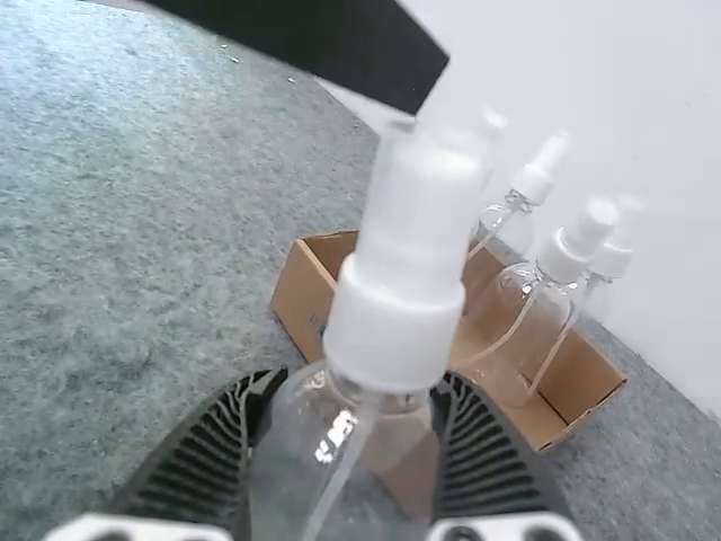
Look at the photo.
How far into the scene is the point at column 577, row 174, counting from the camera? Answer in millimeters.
468 millimeters
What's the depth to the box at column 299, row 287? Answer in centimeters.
28.0 centimeters
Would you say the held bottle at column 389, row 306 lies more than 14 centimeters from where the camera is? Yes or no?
no
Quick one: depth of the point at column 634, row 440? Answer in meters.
0.359 meters
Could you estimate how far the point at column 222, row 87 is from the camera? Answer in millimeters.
531 millimeters
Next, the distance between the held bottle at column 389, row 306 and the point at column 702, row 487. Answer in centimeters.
37.0 centimeters
